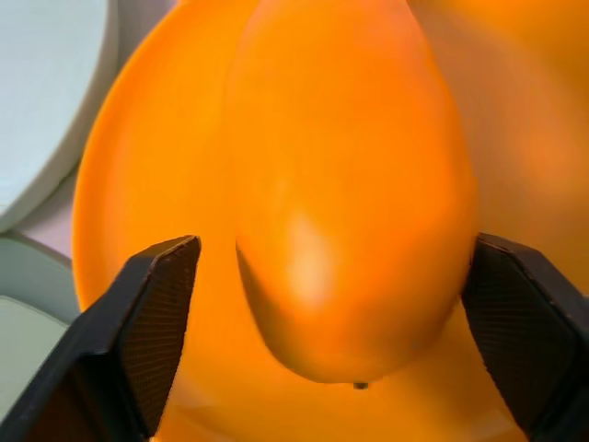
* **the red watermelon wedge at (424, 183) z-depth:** red watermelon wedge not found
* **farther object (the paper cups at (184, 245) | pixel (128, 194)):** not visible
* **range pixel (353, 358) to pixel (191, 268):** 4 centimetres
